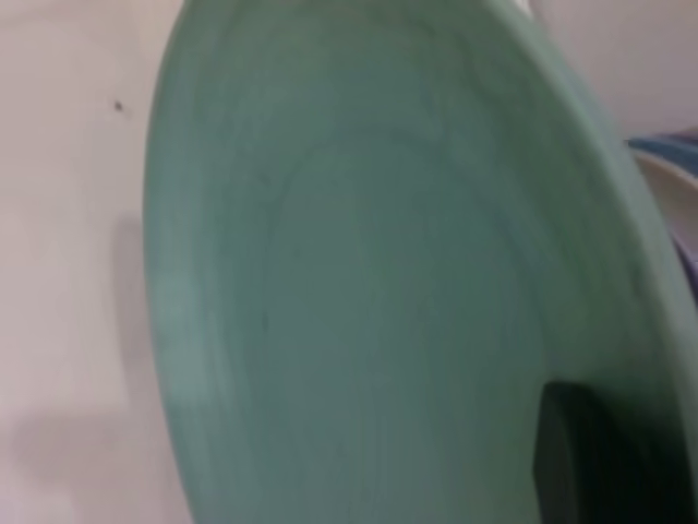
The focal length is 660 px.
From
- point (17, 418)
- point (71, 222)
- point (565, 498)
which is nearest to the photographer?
point (565, 498)

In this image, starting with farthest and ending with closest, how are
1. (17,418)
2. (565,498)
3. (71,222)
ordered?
1. (71,222)
2. (17,418)
3. (565,498)

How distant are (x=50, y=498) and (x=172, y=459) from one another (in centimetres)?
6.1

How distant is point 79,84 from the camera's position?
0.38 metres

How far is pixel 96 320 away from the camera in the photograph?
35.6cm

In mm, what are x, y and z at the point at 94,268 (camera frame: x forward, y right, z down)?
(361, -134, 0)

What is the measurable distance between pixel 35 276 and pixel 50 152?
0.227ft

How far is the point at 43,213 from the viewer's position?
355 millimetres

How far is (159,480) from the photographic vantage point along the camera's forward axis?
354mm

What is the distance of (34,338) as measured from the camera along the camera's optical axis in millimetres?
341

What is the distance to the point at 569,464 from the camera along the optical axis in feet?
0.33

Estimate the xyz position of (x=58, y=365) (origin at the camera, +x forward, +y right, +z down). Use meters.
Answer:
(0.343, -0.146, 0.050)

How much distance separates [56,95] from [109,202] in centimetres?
6.6

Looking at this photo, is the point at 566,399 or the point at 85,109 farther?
the point at 85,109

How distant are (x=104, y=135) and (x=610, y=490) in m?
0.35

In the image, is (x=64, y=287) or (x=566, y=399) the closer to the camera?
(x=566, y=399)

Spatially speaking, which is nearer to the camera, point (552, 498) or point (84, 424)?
point (552, 498)

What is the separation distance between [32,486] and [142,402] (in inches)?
2.52

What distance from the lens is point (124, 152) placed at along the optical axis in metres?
0.38

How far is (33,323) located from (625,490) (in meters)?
0.32

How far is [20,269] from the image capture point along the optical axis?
13.56 inches

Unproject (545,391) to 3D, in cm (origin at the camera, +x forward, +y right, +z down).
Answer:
(12.4, 3.8, 2.3)

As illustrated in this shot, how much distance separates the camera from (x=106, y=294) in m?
0.36
